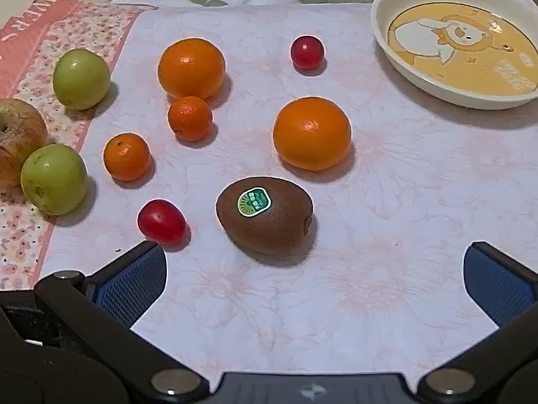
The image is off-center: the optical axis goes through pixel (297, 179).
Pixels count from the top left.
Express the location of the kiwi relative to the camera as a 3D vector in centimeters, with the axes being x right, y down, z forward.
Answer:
[-2.9, 5.0, 28.8]
